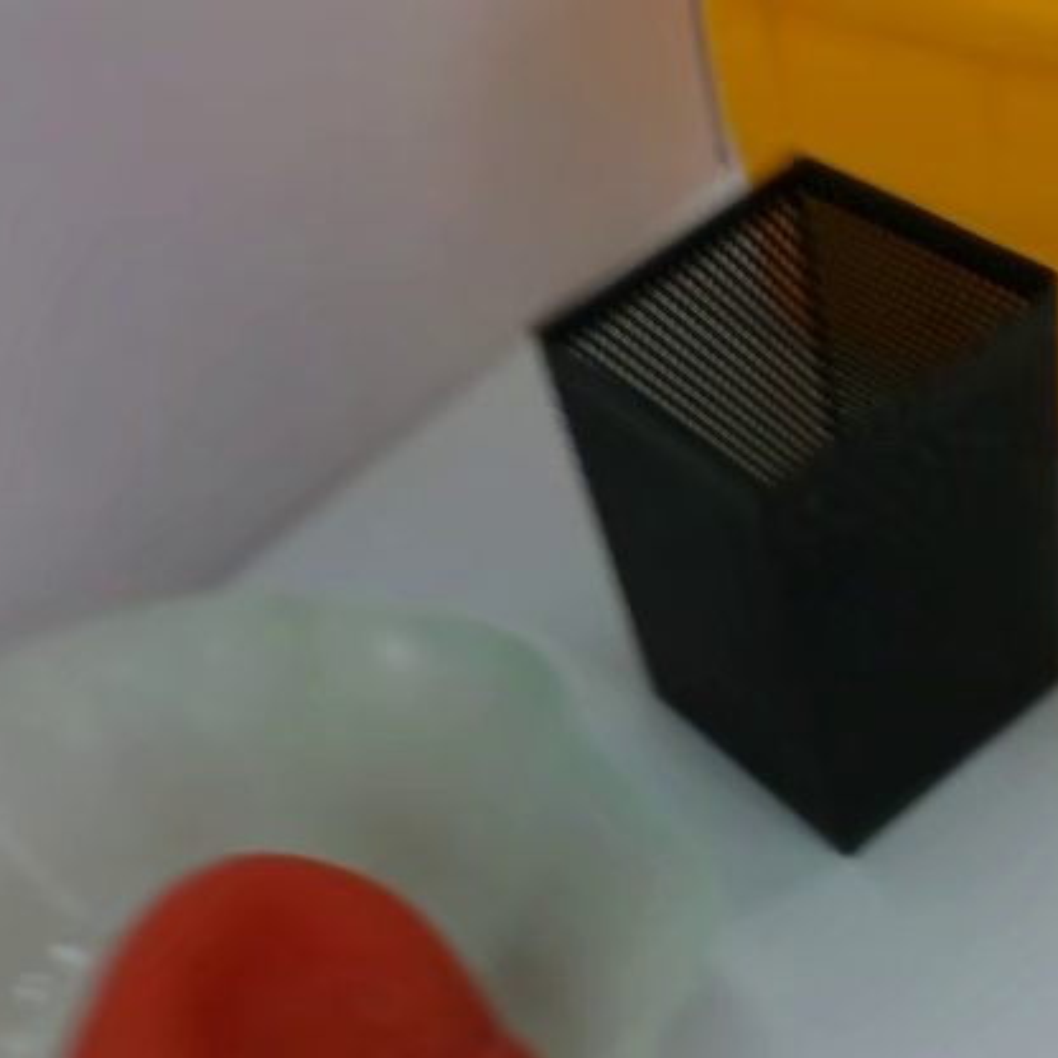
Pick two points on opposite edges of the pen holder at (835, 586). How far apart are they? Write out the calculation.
Real span ≈ 12.7 cm
Opposite edges: (691, 230), (1012, 722)
Apparent span = √((1012 - 691)² + (722 - 230)²) = 587 px
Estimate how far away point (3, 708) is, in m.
0.345
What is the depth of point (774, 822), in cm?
34.2
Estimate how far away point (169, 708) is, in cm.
34.7
